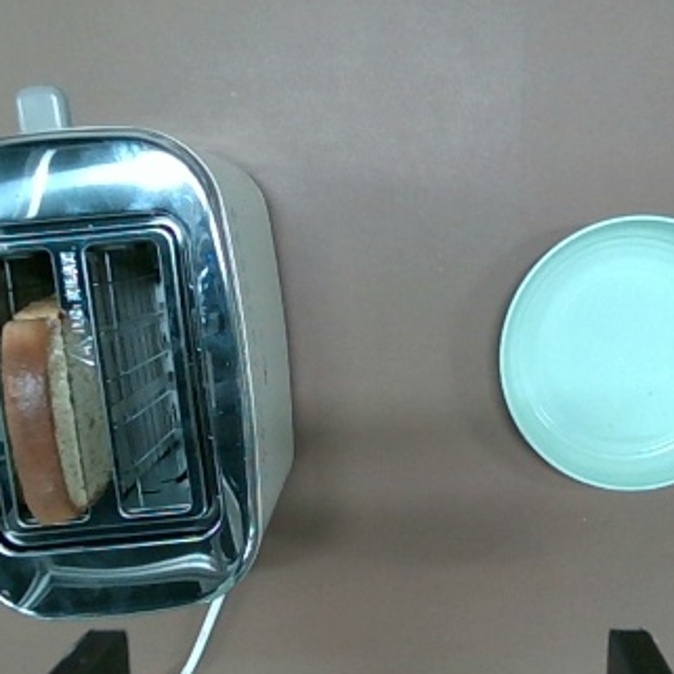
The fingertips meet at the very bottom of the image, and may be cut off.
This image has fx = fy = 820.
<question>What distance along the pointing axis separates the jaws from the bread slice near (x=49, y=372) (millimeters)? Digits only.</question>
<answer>210</answer>
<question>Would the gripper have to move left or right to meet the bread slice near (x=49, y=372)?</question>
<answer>left</answer>
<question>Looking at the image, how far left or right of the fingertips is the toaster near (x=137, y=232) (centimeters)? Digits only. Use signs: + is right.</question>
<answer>-12.8</answer>
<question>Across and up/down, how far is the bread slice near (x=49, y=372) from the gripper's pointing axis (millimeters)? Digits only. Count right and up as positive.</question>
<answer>-161, 29</answer>
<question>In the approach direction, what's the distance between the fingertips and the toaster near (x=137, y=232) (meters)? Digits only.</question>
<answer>0.237</answer>
